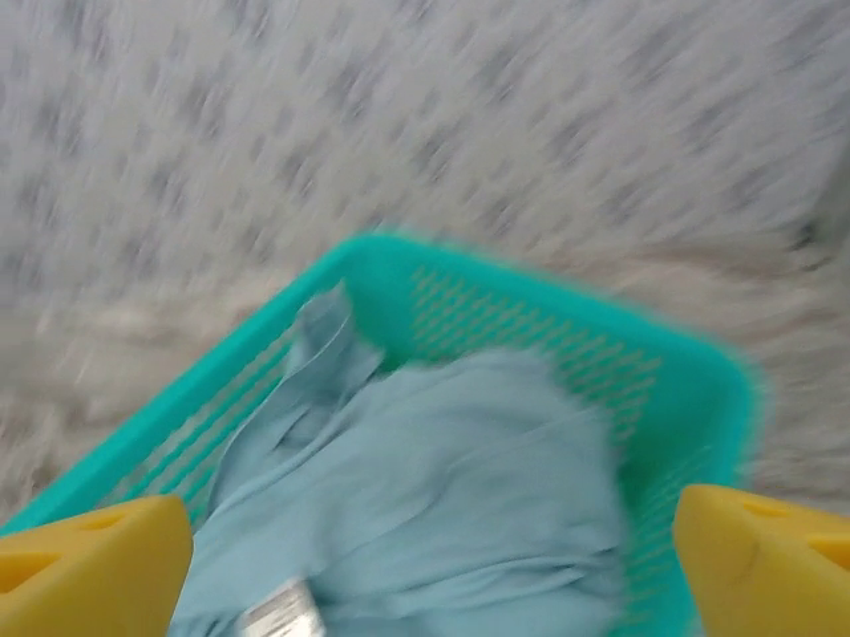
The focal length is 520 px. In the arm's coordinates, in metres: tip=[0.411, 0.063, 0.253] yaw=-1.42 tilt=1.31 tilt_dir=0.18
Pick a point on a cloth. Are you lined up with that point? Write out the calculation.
Cloth: at (441, 500)
Spot straight below the gripper: below the image
Gap right in the image ≈ -0.013 m
Gap up in the image ≈ 0.096 m
Image right, in the arm's axes = (cos(yaw), sin(yaw)) = (cos(-1.42), sin(-1.42)) = (0.150, -0.989)
Image up, in the arm's axes = (-sin(yaw), cos(yaw)) = (0.989, 0.150)
Move = gap right · image right + gap up · image up = -0.013 · (0.150, -0.989) + 0.096 · (0.989, 0.150) = (0.093, 0.027) m
New position = tip + move = (0.411, 0.063) + (0.093, 0.027) = (0.504, 0.090) m
Distance to move = √(0.093² + 0.027²) = 0.097 m
Lined up (within 0.02 m)? 0.097 ≥ 0.02, so no
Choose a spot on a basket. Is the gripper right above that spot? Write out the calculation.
Basket: at (680, 401)
Spot straight below the gripper: below the image
Gap right in the image ≈ 0.117 m
Gap up in the image ≈ 0.130 m
Image right, in the arm's axes = (cos(yaw), sin(yaw)) = (cos(-1.42), sin(-1.42)) = (0.150, -0.989)
Image up, in the arm's axes = (-sin(yaw), cos(yaw)) = (0.989, 0.150)
Move = gap right · image right + gap up · image up = 0.117 · (0.150, -0.989) + 0.130 · (0.989, 0.150) = (0.146, -0.096) m
New position = tip + move = (0.411, 0.063) + (0.146, -0.096) = (0.557, -0.033) m
Distance to move = √(0.146² + (-0.096)²) = 0.175 m
Lined up (within 0.02 m)? 0.175 ≥ 0.02, so no
